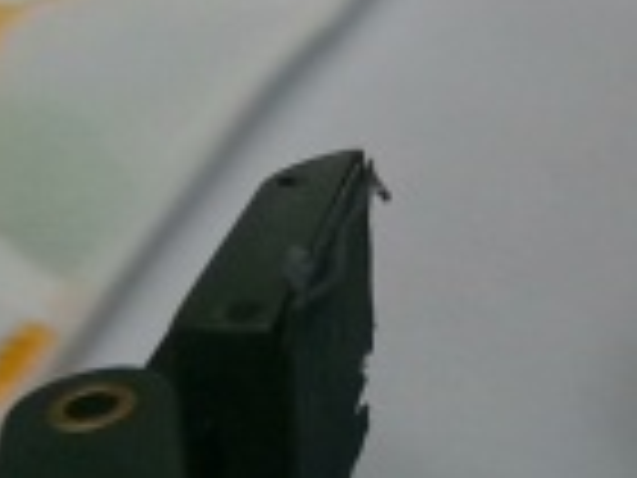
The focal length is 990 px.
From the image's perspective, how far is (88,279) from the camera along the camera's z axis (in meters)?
0.162

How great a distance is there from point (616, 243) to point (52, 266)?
0.287ft

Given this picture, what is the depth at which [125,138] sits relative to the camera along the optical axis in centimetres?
17.6

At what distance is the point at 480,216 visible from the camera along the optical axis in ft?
0.490

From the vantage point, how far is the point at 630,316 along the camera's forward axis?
13.4cm

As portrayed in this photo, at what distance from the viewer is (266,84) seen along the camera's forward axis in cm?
17.4

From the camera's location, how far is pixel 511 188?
15.0 cm

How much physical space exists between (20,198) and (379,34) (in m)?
0.066

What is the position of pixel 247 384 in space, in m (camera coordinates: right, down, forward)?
(-0.005, 0.010, 0.075)

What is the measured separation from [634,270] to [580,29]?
4.7cm

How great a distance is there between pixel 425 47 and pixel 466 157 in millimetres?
25

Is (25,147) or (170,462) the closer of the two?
(170,462)

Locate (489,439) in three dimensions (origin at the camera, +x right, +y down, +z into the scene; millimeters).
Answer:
(23, 27, 132)

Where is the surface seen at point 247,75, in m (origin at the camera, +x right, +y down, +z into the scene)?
(-0.011, -0.029, 0.176)

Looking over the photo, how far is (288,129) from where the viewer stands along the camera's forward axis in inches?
6.61

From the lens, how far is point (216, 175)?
16.7 centimetres

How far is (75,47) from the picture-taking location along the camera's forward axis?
0.191 m

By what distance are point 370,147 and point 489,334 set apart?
0.039 metres

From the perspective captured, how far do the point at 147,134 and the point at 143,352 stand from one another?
0.133ft

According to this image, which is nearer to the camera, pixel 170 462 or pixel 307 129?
pixel 170 462
